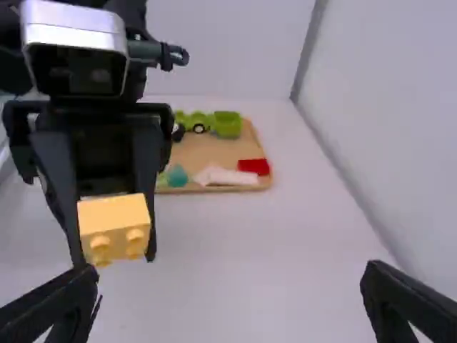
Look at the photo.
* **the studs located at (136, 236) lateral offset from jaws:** left by 1.7 inches
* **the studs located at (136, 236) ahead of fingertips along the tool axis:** 1.2 inches
